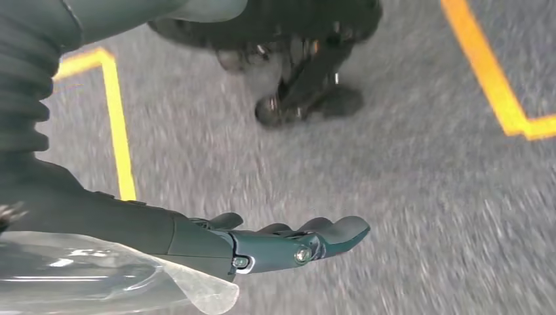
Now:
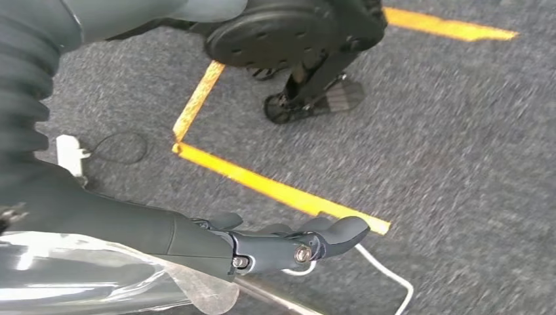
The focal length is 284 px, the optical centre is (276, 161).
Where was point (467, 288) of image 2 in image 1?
out of view
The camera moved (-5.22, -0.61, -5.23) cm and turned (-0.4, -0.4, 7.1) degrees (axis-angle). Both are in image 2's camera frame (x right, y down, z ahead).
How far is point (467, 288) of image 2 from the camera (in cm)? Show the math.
Match in image 1: out of view, so can't triangulate
Estimated depth ≈ 37.7 cm
